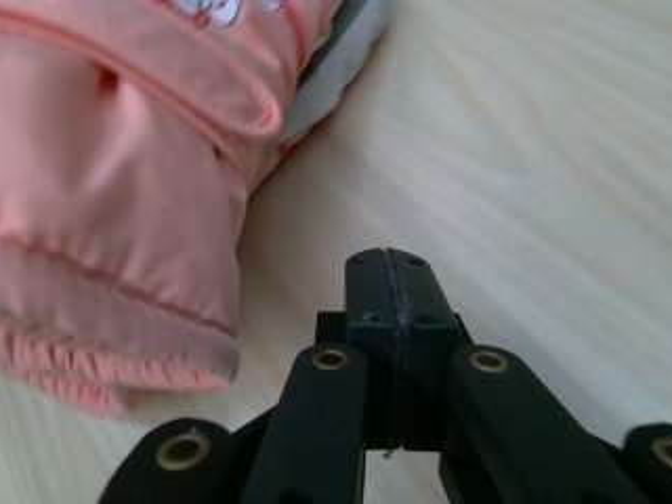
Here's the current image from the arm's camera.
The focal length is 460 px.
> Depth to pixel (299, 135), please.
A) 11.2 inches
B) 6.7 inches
B
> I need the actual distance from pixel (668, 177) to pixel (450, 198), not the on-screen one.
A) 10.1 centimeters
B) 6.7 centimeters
B
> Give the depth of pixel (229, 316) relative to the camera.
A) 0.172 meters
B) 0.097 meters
B
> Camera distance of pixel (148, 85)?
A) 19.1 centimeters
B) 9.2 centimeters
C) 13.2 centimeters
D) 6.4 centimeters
B
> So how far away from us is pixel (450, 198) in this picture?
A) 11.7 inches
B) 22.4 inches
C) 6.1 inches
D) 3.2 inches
C
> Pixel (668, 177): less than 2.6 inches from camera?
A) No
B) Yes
A
